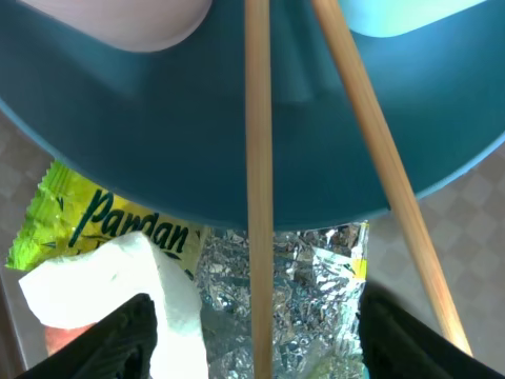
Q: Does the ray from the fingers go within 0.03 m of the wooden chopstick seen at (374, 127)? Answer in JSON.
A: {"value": false}
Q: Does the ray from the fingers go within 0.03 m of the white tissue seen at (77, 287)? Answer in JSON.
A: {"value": false}
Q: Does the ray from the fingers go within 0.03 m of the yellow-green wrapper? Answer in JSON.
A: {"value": false}
